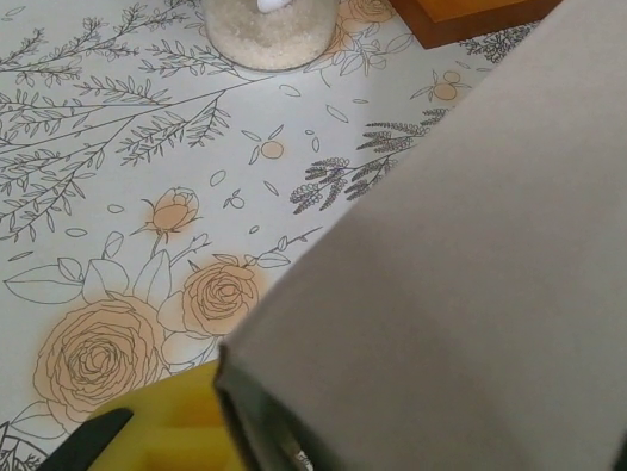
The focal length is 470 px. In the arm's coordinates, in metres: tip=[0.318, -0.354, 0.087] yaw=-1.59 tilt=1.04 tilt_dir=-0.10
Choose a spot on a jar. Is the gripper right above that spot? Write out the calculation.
Jar: pixel (284, 38)
Spot straight below the gripper: (318, 405)
Gap right in the image ≈ -0.019 m
Gap up in the image ≈ 0.143 m
Image right, in the arm's axes = (cos(yaw), sin(yaw)) = (cos(-1.59), sin(-1.59)) = (-0.019, -1.000)
Image up, in the arm's axes = (-sin(yaw), cos(yaw)) = (1.000, -0.019)
Move = gap right × image right + gap up × image up = -0.019 × (-0.019, -1.000) + 0.143 × (1.000, -0.019) = (0.143, 0.016) m
New position = tip + move = (0.318, -0.354) + (0.143, 0.016) = (0.461, -0.338) m
Length of the move = √(0.143² + 0.016²) = 0.144 m
Lined up (within 0.02 m)? 0.144 ≥ 0.02, so no
